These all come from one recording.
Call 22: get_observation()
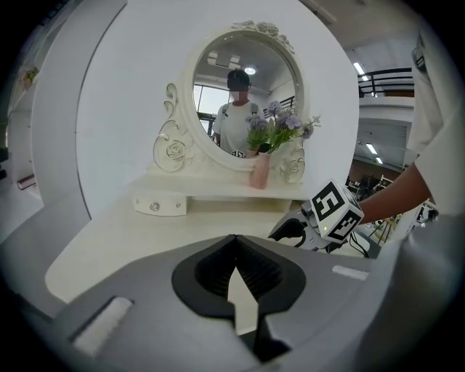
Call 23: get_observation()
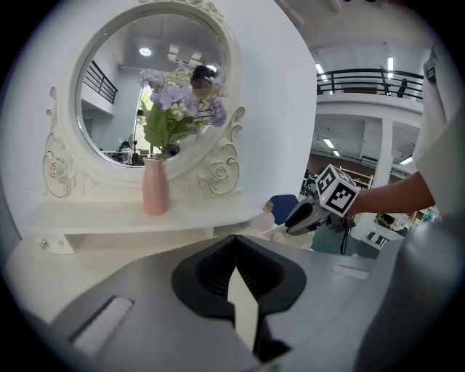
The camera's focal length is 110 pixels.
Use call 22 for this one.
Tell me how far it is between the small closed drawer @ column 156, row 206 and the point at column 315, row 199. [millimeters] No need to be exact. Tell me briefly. Close to 390 mm.
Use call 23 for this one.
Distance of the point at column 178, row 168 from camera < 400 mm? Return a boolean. True
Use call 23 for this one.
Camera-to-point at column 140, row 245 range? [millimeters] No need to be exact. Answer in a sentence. Its depth is about 215 mm.
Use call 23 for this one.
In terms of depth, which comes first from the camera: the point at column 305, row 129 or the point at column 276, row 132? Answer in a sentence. That's the point at column 276, row 132.
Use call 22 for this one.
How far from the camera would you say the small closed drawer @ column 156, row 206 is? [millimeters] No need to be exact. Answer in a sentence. Its depth is about 275 mm.
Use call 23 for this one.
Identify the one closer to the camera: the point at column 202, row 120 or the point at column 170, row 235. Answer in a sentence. The point at column 202, row 120 is closer to the camera.
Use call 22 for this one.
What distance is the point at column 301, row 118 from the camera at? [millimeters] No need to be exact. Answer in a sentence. It's about 399 mm away.
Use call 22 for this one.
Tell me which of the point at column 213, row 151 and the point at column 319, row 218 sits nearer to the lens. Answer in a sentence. The point at column 319, row 218 sits closer.
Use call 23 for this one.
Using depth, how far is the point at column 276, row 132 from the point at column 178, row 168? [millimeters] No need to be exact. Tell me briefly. Somewhere around 478 mm.
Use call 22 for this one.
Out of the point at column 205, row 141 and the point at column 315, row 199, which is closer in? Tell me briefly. The point at column 315, row 199.
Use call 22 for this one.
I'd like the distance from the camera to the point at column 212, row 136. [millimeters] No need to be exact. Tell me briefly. Depth: 374 mm.
